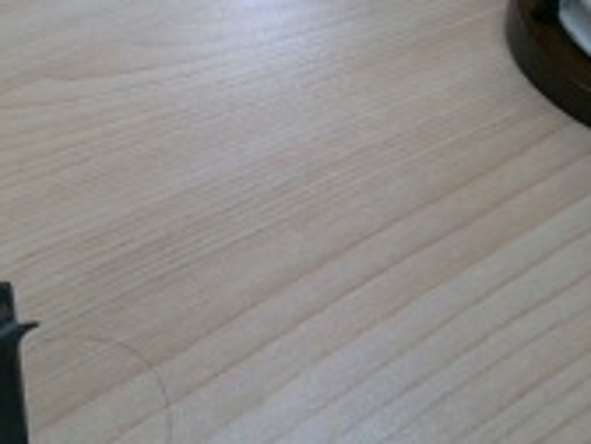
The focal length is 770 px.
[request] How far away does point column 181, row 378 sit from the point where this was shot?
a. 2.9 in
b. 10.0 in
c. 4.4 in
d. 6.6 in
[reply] d
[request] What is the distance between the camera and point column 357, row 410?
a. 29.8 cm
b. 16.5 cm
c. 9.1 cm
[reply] b
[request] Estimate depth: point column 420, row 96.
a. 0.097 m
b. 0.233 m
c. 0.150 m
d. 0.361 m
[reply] b
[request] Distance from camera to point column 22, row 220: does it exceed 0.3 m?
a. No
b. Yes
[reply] a
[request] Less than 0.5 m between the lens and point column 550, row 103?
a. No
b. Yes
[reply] b
